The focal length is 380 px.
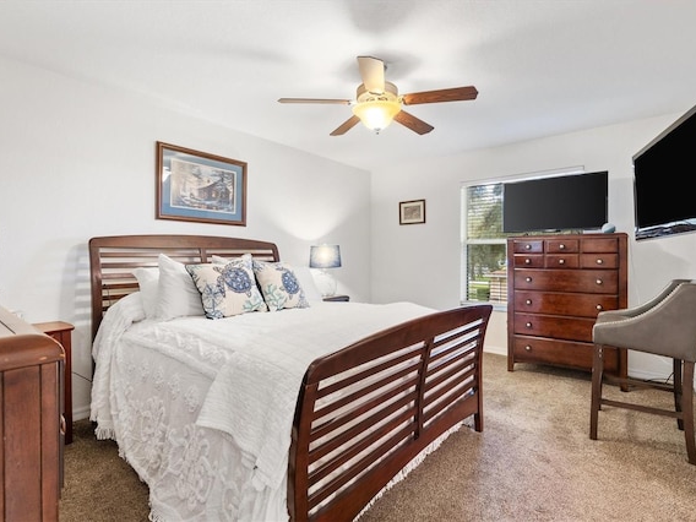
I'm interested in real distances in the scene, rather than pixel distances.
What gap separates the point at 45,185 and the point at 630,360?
5014mm

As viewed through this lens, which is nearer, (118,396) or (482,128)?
(118,396)

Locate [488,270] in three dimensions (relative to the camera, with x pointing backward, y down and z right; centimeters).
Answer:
(-450, 11, 170)

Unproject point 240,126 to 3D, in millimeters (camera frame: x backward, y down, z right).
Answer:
(-3640, -1285, -1023)

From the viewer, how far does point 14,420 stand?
0.63 m

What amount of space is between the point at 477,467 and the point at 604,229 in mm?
2447

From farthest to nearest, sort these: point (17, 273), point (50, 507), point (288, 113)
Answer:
point (288, 113), point (17, 273), point (50, 507)

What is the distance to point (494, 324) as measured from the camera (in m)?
4.34

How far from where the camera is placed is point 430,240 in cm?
484

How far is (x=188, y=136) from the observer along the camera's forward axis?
3.36 m

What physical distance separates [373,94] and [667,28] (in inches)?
65.1

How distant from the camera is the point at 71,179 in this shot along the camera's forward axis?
8.89 ft

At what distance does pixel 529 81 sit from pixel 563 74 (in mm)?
208

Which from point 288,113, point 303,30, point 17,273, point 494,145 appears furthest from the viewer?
point 494,145

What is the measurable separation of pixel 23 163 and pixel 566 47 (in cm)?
348

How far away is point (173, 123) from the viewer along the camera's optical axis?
10.7 ft

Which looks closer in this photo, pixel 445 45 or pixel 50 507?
pixel 50 507

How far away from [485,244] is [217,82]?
130 inches

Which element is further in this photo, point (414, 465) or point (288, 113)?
point (288, 113)

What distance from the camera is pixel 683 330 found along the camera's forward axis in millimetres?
2074

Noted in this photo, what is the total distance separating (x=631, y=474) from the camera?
1.93 meters

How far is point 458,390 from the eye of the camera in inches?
88.4

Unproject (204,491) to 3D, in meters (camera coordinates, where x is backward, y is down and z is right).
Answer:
(-1.48, 0.90, -0.56)
